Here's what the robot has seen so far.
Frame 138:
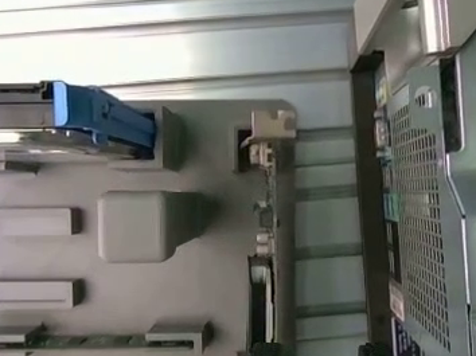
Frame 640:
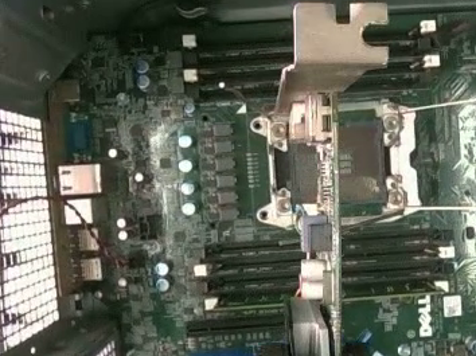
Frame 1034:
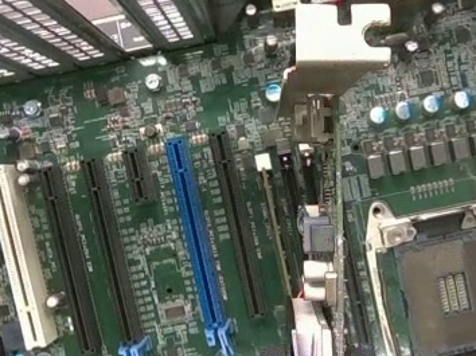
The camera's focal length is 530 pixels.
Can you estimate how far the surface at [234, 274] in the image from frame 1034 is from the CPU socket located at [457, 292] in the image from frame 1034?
~110mm
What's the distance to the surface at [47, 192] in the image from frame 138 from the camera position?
367mm, roughly.
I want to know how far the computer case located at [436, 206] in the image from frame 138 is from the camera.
Close to 214mm.
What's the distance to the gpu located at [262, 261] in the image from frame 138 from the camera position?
The gpu located at [262, 261] in the image from frame 138 sits about 286mm away.
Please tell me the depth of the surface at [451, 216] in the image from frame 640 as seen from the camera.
The depth is 320mm.
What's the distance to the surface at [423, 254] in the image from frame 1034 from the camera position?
Estimated at 248mm.
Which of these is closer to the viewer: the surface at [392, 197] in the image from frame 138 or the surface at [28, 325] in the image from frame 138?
The surface at [392, 197] in the image from frame 138, it seems.
